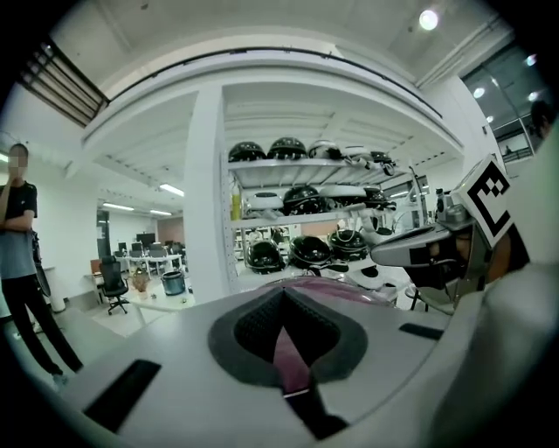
If I'm looking through this camera, how far away is the point at (195, 225), in centimeters?

Approximately 71.8 cm

What's the z-distance of the point at (375, 164) from the camera, in centimeters?

Approximately 95.4 cm

Need depth of the point at (189, 292) from the camera. I need it in centimeters.

Approximately 117.0 cm

How far is the point at (203, 293) from where the picture was taken, in centimeters?

Approximately 70.1 cm

What distance separates the point at (352, 177) from the camera, in centimeters?

Approximately 135.8 cm

what is distance of the point at (233, 114) to the camera
I need it in centimeters.

Approximately 140.0 cm

